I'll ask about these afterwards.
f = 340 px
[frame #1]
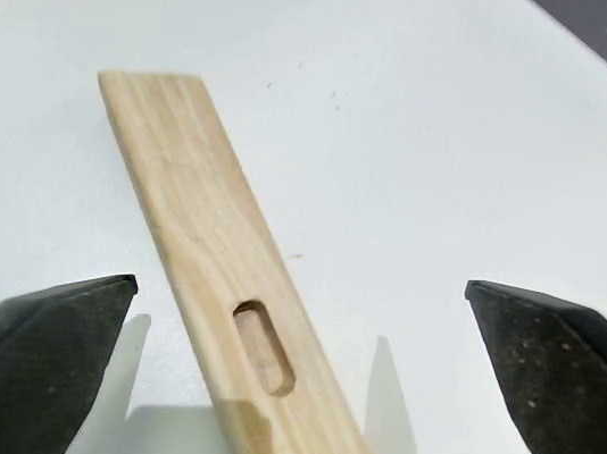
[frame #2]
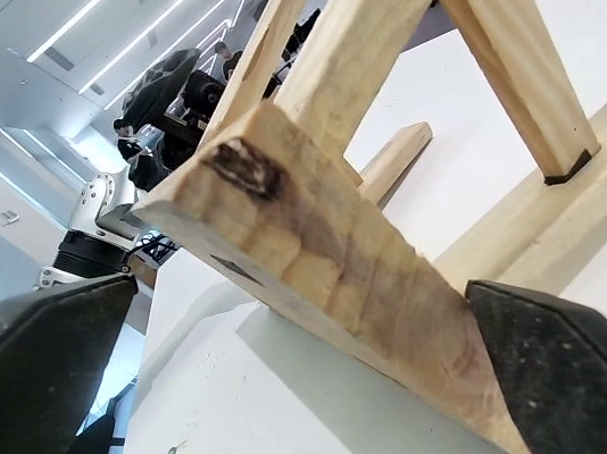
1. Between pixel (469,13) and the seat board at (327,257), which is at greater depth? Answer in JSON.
{"result": "pixel (469,13)"}
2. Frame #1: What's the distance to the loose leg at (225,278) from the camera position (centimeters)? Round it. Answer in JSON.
{"result_cm": 11}
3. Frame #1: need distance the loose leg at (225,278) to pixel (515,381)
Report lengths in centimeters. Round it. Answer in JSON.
{"result_cm": 9}
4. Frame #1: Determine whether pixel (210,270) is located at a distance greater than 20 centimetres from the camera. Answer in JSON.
{"result": false}
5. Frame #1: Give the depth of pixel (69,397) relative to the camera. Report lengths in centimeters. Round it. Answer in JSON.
{"result_cm": 7}
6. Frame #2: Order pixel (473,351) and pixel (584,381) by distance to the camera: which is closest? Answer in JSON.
{"result": "pixel (584,381)"}
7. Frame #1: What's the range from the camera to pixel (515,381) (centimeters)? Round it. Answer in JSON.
{"result_cm": 7}
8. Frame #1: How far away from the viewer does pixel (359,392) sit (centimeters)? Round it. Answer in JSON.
{"result_cm": 12}
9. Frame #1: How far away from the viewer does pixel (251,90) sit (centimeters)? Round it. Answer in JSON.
{"result_cm": 17}
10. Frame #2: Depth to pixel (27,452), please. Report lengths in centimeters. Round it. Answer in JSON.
{"result_cm": 6}
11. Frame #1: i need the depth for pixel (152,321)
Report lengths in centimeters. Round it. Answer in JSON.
{"result_cm": 11}
